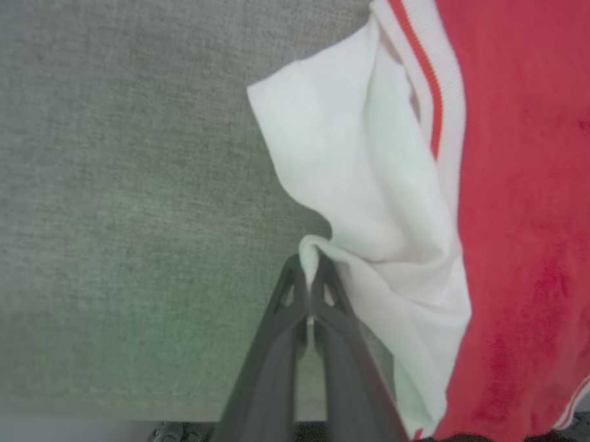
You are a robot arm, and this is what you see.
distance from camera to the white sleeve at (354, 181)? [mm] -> around 96 millimetres
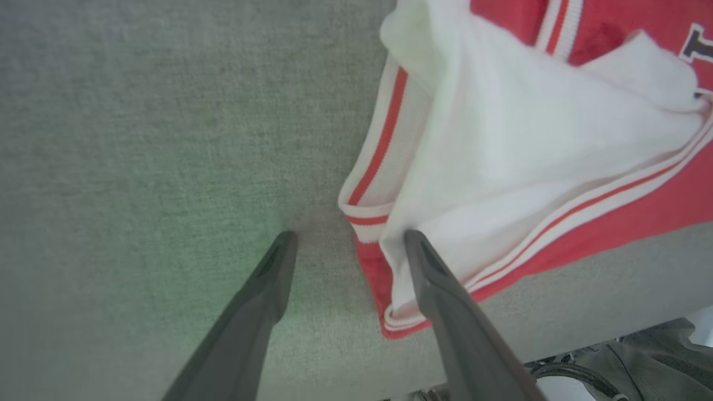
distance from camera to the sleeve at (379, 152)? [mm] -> around 91 millimetres
